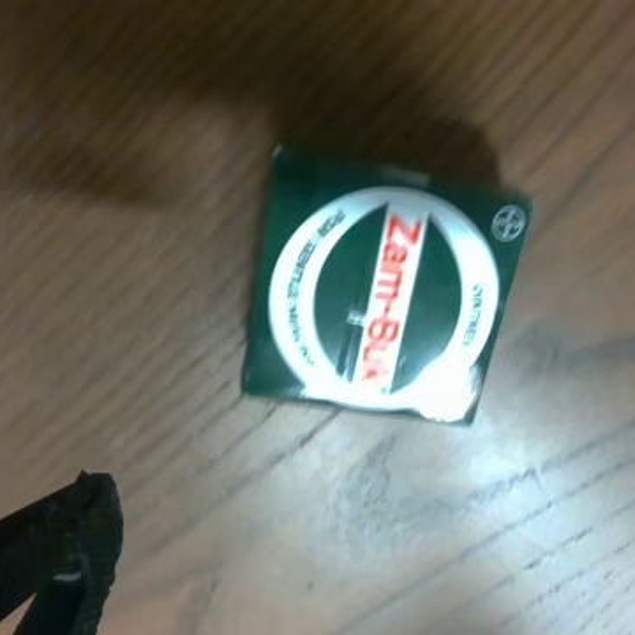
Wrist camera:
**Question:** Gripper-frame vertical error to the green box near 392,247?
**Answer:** Up: 2.9 centimetres.

